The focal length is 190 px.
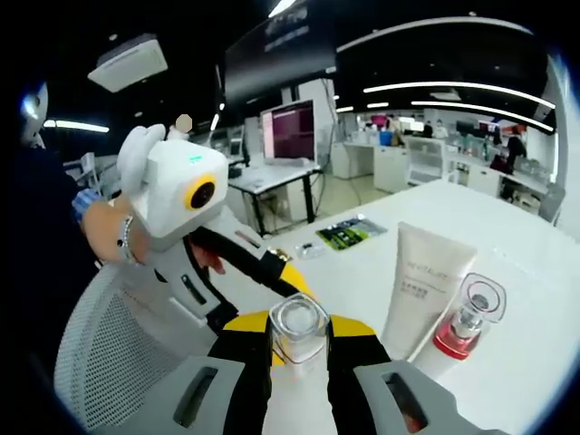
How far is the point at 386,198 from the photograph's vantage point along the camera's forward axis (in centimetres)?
66.9

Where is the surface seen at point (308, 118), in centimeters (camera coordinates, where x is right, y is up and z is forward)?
(2.3, 36.3, 57.0)

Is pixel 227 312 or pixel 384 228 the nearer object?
pixel 227 312

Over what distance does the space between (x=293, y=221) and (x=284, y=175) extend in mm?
1568

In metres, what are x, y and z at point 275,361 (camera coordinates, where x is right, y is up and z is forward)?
(-0.020, -0.104, 0.121)

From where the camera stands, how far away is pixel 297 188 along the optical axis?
201.6cm

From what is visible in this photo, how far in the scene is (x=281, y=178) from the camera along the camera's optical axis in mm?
580

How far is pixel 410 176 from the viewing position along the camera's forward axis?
1801 mm

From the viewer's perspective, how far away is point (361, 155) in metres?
3.498

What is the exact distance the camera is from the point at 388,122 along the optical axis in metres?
3.844

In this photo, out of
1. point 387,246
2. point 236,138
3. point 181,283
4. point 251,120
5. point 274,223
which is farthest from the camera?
point 251,120

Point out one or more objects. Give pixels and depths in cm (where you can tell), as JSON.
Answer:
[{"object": "white tube", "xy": [426, 281], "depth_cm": 11.3}, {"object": "grey mesh chair", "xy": [101, 353]}, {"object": "red-banded bottle", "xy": [467, 326]}, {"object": "green brochure", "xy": [350, 231], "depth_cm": 49.0}]

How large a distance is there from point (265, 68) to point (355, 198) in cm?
244.6

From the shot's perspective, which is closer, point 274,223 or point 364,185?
point 274,223

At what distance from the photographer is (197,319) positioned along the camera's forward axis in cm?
11.0

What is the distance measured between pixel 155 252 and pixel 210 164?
80 millimetres

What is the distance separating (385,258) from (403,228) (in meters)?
0.279

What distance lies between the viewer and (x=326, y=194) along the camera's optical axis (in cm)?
306.0
